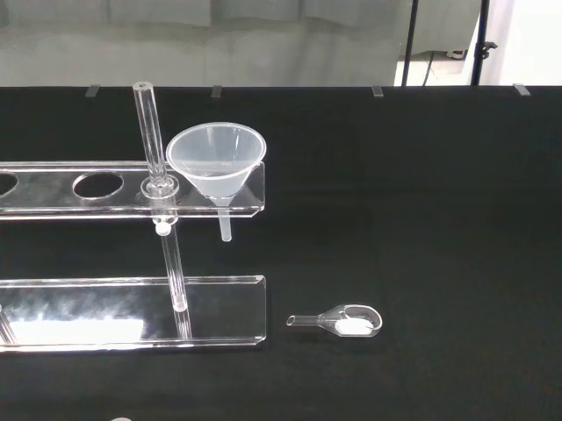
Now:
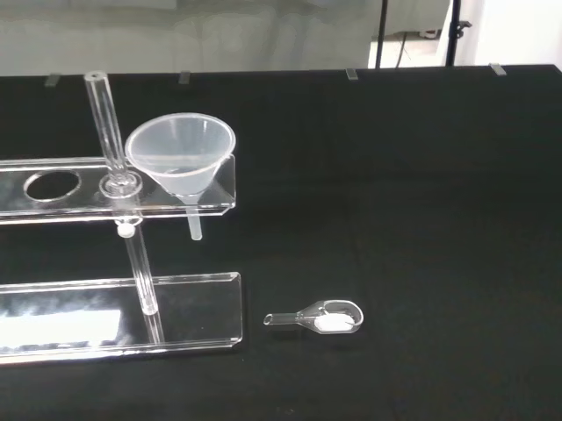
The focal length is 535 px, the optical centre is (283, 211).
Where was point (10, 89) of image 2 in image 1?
[53, 99]
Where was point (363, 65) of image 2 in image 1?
[389, 83]
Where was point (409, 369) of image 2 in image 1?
[425, 373]
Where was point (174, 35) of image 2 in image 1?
[207, 51]
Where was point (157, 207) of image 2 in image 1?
[192, 207]
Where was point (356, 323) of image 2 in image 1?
[375, 327]
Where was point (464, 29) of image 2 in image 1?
[489, 50]
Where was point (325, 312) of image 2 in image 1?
[345, 316]
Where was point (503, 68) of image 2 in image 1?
[527, 89]
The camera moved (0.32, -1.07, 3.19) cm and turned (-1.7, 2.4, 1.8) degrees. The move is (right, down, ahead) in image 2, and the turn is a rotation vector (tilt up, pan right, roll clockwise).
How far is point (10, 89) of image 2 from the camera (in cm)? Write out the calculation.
In image 1: (53, 99)
Lens distortion: small
Without the rotation = (53, 99) rotated by (1.7, -2.4, -1.8) degrees = (21, 88)
Disparity in x = 21 - 10 = 11 px
Pixels from centre = 21 - 283 = -262 px
Depth = (focal length * move right - pixels from centre * move ahead) / disparity = (535 * 0.32 - (-262) * 3.19) / 11 = (171.2 - (-835.78)) / 11 = 1006.98 / 11 = 91.5 cm
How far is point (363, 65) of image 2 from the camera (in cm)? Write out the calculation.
In image 1: (389, 83)
Lens distortion: small
Without the rotation = (389, 83) rotated by (1.7, -2.4, -1.8) degrees = (362, 64)
Disparity in x = 362 - 363 = -1 px, too small to triangulate
Estimated depth ~ 131.4 cm
